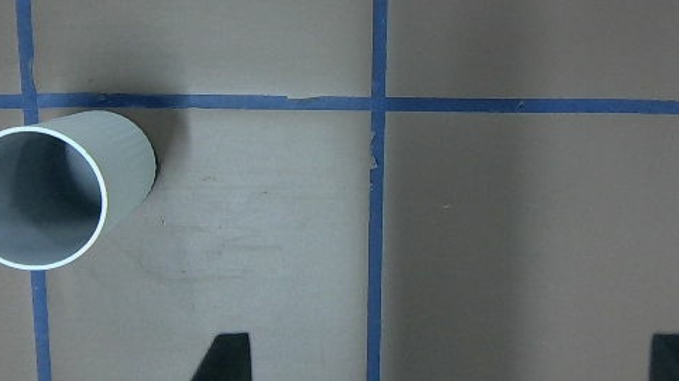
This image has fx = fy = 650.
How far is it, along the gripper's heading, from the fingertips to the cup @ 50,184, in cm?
29.0 centimetres
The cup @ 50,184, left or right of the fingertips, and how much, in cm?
25.0 centimetres to the left
